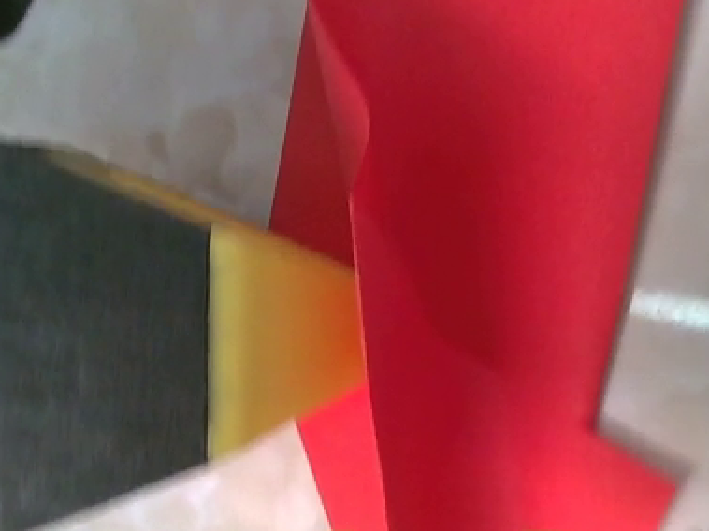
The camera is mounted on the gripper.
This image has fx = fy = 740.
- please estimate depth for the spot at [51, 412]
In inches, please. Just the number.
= 4.2
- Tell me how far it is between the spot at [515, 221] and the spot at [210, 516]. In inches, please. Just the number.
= 4.6
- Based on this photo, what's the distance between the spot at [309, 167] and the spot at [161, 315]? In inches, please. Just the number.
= 3.1
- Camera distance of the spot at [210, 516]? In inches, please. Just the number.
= 7.8
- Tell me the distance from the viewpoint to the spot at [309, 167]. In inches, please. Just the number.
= 7.1
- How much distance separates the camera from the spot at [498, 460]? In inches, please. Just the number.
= 5.4
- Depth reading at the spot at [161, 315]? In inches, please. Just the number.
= 4.3
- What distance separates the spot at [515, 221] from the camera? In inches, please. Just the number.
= 5.5
